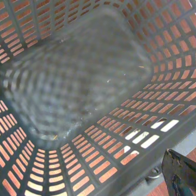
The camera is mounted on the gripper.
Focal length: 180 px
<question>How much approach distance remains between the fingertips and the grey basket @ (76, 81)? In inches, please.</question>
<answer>13.5 in.</answer>
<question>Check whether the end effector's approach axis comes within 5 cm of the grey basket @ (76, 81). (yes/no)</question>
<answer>No.</answer>
